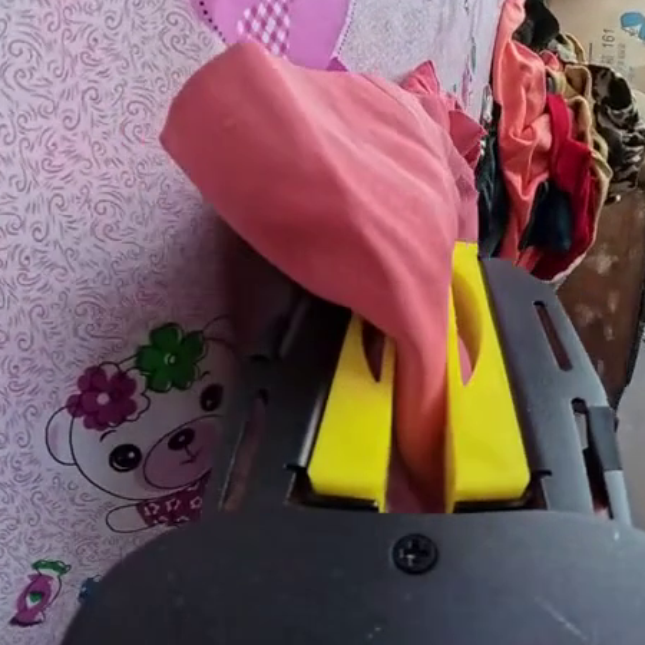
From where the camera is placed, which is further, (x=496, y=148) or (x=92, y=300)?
(x=496, y=148)

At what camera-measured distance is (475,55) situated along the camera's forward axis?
21.29 inches

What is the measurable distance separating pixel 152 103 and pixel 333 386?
0.474 ft

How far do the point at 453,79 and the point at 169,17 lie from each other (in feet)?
1.520

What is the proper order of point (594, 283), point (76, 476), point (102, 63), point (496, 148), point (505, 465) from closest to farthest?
1. point (505, 465)
2. point (102, 63)
3. point (76, 476)
4. point (496, 148)
5. point (594, 283)

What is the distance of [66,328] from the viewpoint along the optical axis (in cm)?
16.0

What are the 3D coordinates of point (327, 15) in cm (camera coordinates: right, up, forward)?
(-0.5, 20.0, 21.6)

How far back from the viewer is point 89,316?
16.6cm

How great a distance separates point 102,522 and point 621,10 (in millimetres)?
2532

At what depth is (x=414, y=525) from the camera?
0.182 feet

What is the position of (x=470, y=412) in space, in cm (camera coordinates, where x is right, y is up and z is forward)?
(2.8, -1.8, 7.4)

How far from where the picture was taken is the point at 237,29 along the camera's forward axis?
0.544ft

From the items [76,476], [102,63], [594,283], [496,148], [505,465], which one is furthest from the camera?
[594,283]

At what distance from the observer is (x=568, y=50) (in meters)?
0.803

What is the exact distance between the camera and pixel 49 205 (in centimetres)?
13.3

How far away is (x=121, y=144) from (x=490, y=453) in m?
0.168

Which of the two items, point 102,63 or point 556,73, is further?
point 556,73

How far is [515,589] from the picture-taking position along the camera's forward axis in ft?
0.149

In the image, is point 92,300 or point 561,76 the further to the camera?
point 561,76

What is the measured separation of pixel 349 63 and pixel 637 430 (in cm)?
248.5

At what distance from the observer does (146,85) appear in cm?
14.3

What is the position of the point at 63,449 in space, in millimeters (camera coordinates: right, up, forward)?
(-125, -64, 173)

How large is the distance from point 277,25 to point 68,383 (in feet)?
0.696
